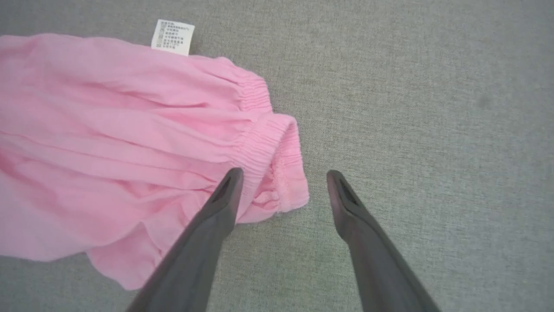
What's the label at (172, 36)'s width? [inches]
1.0 in.
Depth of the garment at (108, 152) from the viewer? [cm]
12.9 cm.
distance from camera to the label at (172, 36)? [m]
0.142 m.
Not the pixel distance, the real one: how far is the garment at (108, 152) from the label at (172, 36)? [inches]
3.4 in.
